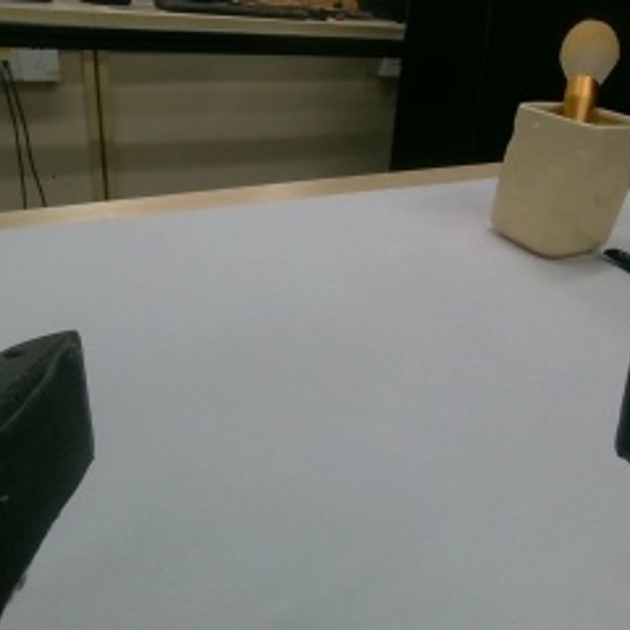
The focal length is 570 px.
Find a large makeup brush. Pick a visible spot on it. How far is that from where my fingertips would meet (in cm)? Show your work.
Where the fingertips would meet: pixel (346, 353), depth ≈ 11.4 cm
Large makeup brush: pixel (591, 48), depth ≈ 45.7 cm
Forward = object depth - fingertip depth = 45.7 - 11.4 = 34.3 cm
Right of the fingertips ≈ 22.8 cm
Down from the fingertips ≈ -22.3 cm
Total distance = √(forward² + right² + down²) = √(34.3² + 22.8² + (-22.3)²) = 46.8 cm
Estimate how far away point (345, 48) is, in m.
1.36
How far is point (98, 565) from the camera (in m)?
0.20
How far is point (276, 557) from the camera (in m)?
0.21
